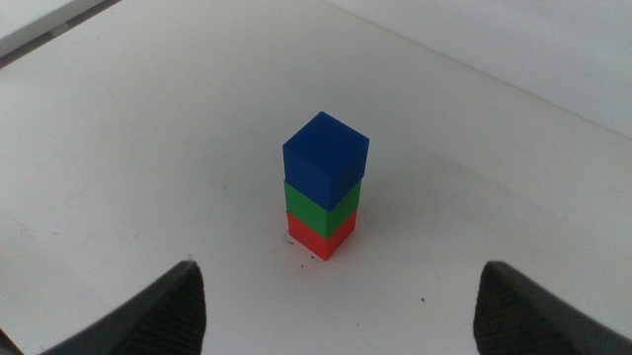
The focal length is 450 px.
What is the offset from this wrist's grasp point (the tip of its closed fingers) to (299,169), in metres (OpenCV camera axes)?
(-0.015, -0.041, 0.239)

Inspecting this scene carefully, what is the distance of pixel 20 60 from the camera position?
2.059 feet

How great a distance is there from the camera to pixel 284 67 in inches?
25.29

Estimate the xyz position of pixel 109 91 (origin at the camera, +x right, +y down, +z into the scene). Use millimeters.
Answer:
(-267, -118, 597)

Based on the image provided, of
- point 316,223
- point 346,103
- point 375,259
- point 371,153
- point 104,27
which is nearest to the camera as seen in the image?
point 316,223

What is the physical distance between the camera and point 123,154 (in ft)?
1.75

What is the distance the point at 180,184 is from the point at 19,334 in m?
0.21

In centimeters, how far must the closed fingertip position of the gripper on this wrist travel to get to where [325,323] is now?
31.7

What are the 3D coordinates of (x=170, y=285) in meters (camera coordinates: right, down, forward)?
(-0.031, 0.024, 0.100)

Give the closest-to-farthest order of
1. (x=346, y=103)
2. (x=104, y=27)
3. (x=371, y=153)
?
1. (x=371, y=153)
2. (x=346, y=103)
3. (x=104, y=27)

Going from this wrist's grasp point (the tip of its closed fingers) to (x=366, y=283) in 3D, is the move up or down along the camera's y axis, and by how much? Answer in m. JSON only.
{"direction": "down", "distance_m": 0.071}

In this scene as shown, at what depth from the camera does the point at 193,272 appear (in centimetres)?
10.8

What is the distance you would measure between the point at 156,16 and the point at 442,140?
478mm

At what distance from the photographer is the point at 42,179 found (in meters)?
0.51

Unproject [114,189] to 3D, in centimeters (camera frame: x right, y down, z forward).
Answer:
(-22.0, 1.1, 50.4)

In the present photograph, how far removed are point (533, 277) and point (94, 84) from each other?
23.03 inches

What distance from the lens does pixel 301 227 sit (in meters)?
0.44

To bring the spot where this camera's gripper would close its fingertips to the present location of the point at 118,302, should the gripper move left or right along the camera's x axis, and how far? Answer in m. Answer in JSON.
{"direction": "left", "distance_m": 0.189}

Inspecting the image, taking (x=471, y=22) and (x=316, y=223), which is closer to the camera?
(x=316, y=223)

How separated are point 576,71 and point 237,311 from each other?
1.614 feet

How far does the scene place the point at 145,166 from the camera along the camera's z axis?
524 millimetres

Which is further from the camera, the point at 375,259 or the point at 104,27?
the point at 104,27

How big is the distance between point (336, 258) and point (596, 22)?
0.40 m

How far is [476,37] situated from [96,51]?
0.53 metres

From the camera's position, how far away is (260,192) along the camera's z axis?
50.6cm

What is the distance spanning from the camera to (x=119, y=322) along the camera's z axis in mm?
84

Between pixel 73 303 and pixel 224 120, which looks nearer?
pixel 73 303
